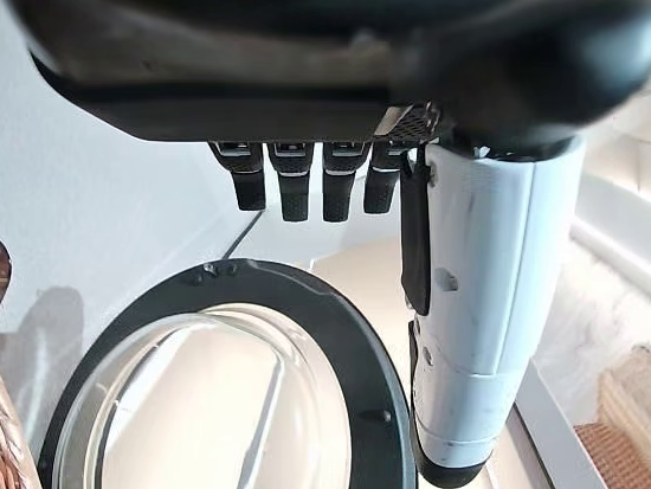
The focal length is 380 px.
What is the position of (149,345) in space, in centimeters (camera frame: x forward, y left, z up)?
(38.8, 17.8, -10.2)

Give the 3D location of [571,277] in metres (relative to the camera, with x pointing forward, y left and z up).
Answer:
(1.559, -0.991, -0.133)

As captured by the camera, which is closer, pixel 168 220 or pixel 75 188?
pixel 75 188

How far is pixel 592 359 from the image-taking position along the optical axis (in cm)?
120.0

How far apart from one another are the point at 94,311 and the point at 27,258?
0.568 ft

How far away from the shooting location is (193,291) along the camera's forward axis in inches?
17.81

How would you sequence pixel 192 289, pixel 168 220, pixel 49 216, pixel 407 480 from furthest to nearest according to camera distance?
1. pixel 168 220
2. pixel 49 216
3. pixel 192 289
4. pixel 407 480

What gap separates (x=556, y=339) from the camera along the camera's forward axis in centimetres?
130.5

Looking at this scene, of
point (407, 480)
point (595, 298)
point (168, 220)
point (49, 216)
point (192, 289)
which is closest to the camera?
point (407, 480)

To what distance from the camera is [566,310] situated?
1.413m

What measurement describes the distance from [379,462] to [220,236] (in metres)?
1.064

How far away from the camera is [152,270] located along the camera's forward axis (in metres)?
0.925

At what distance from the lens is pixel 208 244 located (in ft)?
3.956

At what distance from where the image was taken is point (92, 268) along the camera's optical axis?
2.435ft

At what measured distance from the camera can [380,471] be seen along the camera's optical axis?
0.311 metres

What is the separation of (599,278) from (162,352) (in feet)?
5.433

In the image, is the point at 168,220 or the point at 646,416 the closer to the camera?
the point at 646,416

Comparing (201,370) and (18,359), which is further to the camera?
(18,359)

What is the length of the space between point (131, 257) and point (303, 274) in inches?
23.13

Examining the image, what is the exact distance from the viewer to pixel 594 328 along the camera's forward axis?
1306 mm

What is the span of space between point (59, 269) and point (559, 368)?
1349 mm

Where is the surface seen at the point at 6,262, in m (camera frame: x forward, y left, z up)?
(0.286, 0.240, -0.013)

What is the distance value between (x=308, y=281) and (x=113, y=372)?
21.6cm
